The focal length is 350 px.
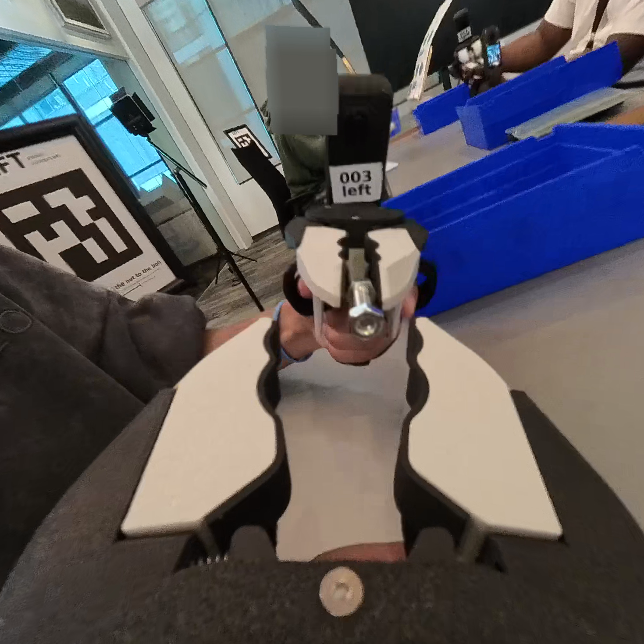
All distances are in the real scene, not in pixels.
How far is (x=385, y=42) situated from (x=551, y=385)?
153.81 inches

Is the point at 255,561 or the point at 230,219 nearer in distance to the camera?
the point at 255,561

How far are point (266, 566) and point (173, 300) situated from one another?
0.43m

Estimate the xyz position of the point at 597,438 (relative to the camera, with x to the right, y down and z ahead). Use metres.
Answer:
(0.184, 0.078, 0.216)

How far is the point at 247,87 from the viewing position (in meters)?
4.65

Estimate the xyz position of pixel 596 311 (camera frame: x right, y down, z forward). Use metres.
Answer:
(0.256, -0.008, 0.311)

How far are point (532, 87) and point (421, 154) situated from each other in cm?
44.8

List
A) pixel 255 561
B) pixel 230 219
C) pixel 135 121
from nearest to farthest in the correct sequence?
pixel 255 561 → pixel 135 121 → pixel 230 219

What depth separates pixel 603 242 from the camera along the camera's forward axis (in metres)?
0.37

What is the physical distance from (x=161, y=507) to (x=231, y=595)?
2.4cm

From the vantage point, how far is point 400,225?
0.24m

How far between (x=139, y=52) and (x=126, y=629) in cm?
564.4

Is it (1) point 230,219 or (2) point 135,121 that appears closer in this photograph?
(2) point 135,121

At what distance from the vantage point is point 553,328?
316 mm

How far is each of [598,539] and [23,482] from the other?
1.171ft

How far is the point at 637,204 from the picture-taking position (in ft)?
1.13

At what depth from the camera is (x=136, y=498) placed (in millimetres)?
65

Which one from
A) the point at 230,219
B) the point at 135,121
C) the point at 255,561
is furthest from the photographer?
the point at 230,219

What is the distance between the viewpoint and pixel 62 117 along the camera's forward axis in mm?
602

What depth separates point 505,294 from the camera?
0.39 meters

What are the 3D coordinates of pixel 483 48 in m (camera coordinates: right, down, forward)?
(0.450, -0.743, 1.002)

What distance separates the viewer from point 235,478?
6.8 cm
